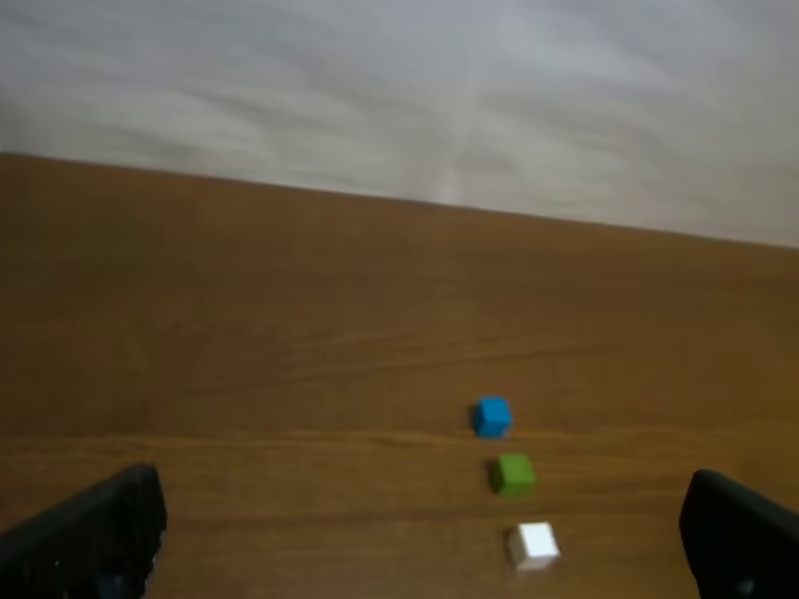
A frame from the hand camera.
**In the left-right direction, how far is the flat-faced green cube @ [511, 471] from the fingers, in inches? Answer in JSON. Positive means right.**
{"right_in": 2.5}

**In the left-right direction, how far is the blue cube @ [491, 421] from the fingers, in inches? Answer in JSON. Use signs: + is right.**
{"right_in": 1.9}

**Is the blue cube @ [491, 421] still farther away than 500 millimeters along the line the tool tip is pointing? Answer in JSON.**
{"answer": false}

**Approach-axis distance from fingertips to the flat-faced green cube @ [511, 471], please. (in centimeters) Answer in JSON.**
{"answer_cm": 27.9}

